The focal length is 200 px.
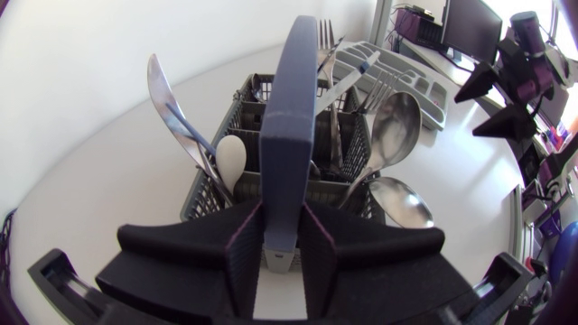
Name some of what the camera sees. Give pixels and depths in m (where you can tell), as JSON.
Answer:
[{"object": "handle", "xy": [289, 135], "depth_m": 0.064}, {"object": "spoon", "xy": [395, 122]}, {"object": "knife", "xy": [172, 100]}]

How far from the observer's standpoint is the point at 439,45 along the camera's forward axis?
94.6 centimetres

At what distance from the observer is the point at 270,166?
7.1cm

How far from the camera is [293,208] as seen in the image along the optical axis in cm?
8.4

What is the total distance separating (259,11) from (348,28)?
659 mm

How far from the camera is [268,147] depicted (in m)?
0.066

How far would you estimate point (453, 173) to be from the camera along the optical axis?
0.988ft

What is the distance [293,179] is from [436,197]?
1.101ft

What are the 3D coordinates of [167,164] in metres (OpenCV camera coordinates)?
(-0.190, 0.029, 0.307)

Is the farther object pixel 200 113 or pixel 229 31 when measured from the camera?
pixel 229 31

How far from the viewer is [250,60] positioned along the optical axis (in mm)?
585

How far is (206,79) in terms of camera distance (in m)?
0.502

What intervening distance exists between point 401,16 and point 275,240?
1519 millimetres

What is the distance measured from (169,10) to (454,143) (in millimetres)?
765

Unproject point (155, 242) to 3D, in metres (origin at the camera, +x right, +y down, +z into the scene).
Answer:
(-0.029, 0.022, 0.037)

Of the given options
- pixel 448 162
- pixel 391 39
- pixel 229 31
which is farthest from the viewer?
pixel 391 39

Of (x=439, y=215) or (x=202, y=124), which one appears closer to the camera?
(x=439, y=215)

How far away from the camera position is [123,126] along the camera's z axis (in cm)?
37.3
